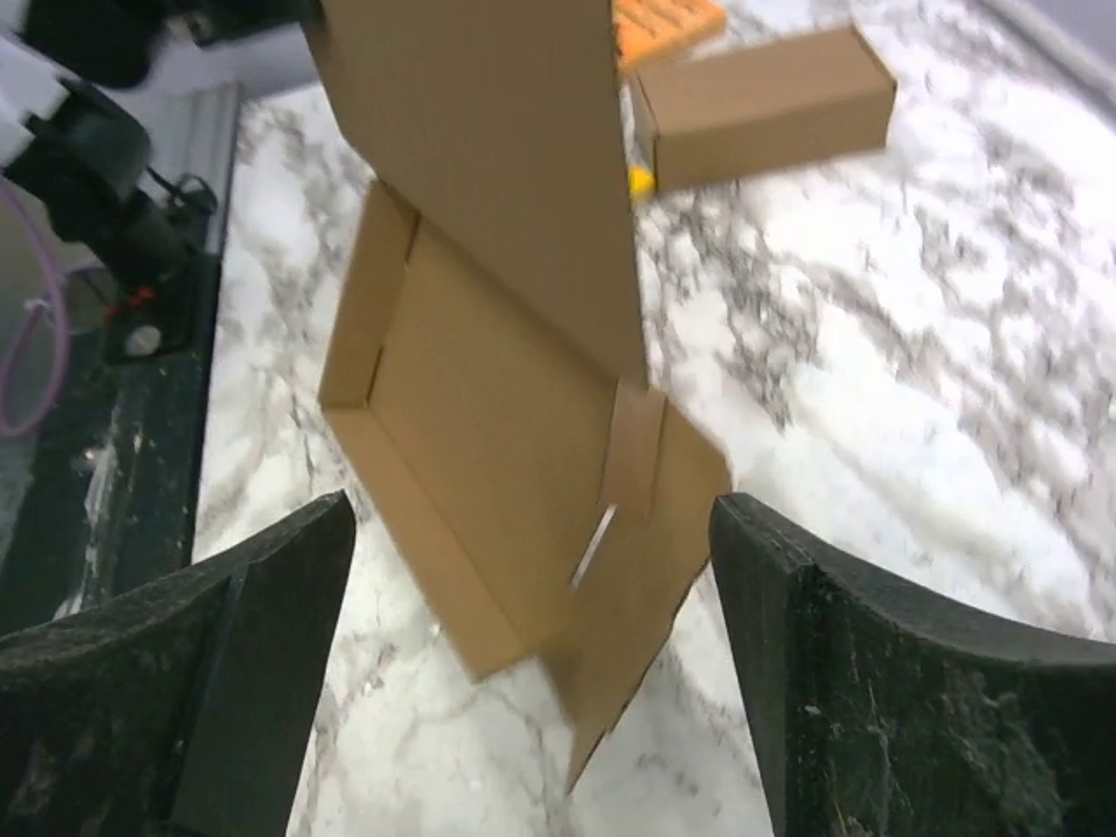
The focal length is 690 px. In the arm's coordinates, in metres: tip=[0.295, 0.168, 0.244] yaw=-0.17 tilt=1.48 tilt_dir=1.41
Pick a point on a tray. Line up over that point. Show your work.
Tray: pixel (471, 419)
Spot straight below the gripper: (588, 655)
Gap right in the picture ≈ -0.052 m
Gap up in the picture ≈ 0.113 m
Picture right, in the arm's axes = (cos(yaw), sin(yaw)) = (cos(-0.17), sin(-0.17)) = (0.986, -0.169)
Picture up, in the arm's axes = (-sin(yaw), cos(yaw)) = (0.169, 0.986)
Move = gap right × picture right + gap up × picture up = -0.052 × (0.986, -0.169) + 0.113 × (0.169, 0.986) = (-0.032, 0.120) m
Goal = tip + move = (0.295, 0.168) + (-0.032, 0.120) = (0.263, 0.288) m
Distance to move = √((-0.032)² + 0.120²) = 0.124 m
Lined up already (within 0.02 m)? 0.124 ≥ 0.02, so no
